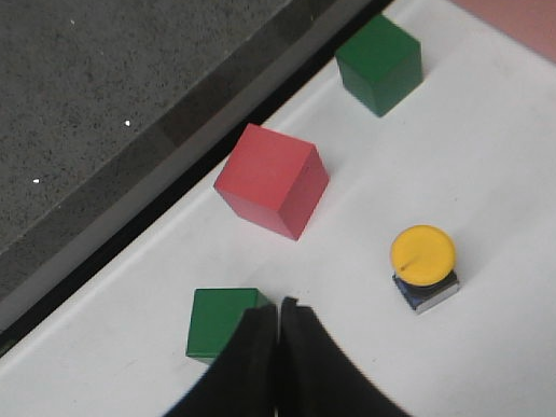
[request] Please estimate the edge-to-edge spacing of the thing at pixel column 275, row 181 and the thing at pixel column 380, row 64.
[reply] Approx. 6.5 centimetres
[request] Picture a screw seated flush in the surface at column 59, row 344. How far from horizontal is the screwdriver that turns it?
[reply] Approx. 90°
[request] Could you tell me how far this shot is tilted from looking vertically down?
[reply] Approx. 30°
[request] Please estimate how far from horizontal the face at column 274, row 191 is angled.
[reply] Approx. 0°
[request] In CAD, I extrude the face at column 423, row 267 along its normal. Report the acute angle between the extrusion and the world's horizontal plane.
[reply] Approx. 84°
